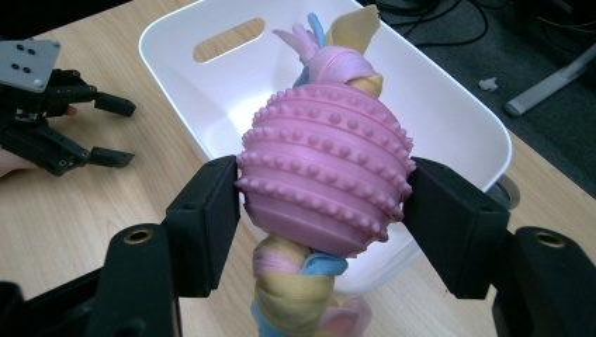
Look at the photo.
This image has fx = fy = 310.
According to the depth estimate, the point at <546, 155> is 1155 mm from the camera.
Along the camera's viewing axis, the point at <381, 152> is 86 mm out.
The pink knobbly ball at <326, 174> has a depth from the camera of 79 mm.
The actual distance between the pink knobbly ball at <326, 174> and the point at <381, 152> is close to 19 mm.
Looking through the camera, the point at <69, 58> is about 416 mm away.
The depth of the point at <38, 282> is 289 mm.
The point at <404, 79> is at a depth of 272 mm.
